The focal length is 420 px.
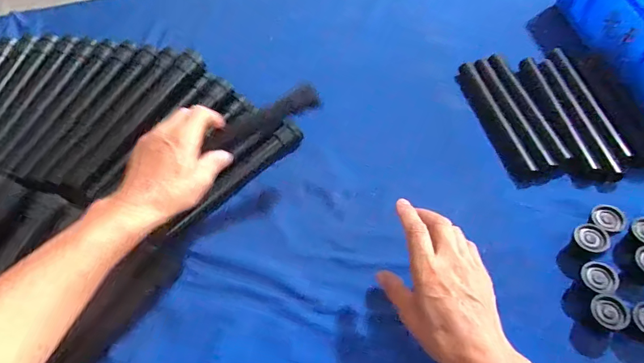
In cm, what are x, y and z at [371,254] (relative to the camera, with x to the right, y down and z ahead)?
(6.1, 9.0, 50.5)

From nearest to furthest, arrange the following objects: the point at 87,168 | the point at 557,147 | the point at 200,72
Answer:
the point at 557,147 < the point at 87,168 < the point at 200,72

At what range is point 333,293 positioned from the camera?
0.49m

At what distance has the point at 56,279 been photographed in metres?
0.35

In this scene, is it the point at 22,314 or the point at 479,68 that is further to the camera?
the point at 479,68

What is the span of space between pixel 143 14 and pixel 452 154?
26.93 inches

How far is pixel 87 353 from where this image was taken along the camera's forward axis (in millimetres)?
474

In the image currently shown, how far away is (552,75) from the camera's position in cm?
58.0

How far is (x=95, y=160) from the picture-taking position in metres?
0.58

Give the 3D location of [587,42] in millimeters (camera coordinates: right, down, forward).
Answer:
(405, -212, 617)

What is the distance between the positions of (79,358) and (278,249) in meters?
0.25

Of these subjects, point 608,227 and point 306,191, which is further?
point 306,191

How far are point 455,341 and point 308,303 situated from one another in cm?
20.6

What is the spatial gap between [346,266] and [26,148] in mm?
473

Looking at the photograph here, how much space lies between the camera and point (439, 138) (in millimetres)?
606

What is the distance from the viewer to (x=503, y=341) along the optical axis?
332mm

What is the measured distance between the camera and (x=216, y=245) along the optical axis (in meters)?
0.54

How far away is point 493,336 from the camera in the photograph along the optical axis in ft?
1.08

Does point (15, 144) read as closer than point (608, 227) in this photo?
No

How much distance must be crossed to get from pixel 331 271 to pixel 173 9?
654mm

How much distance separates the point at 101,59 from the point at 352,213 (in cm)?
45.0

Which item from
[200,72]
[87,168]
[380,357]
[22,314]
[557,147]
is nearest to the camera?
[22,314]

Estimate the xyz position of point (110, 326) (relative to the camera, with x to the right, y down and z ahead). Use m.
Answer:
(-0.241, 0.166, 0.488)
